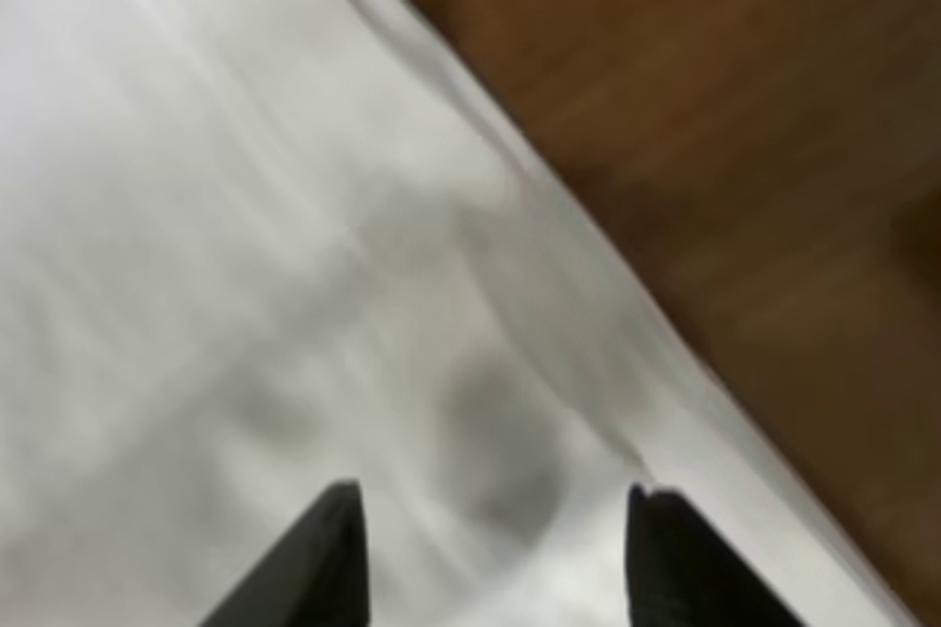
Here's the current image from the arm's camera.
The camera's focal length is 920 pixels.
- wrist frame vert delta from the tool axis to the white fabric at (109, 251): 0.7 centimeters up
- the white fabric approach depth from fingertips: 4.7 centimeters
- lateral correction for the white fabric: left
